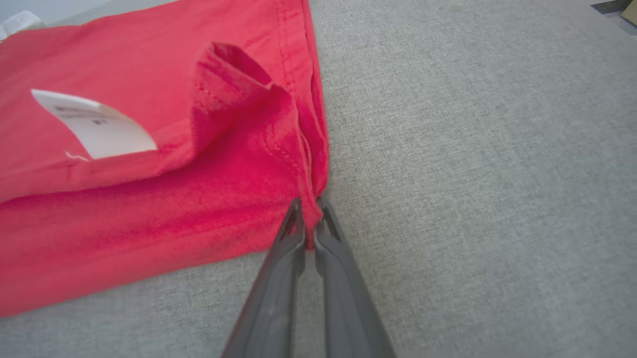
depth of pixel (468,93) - 4.9 in
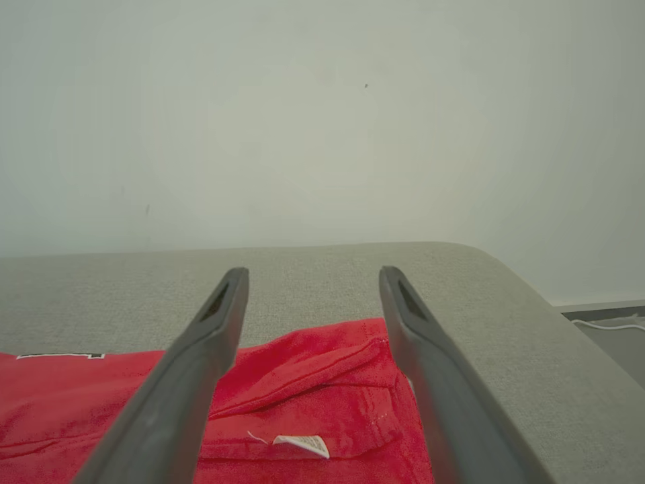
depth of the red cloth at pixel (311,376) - 8.5 in
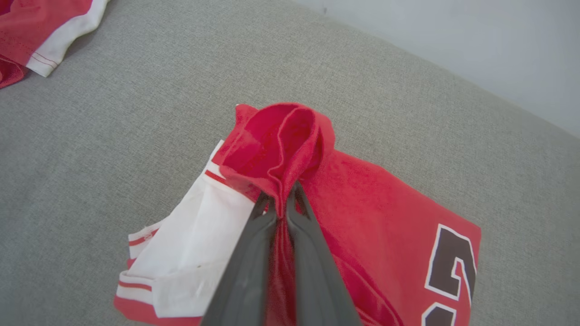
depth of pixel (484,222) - 7.6 in
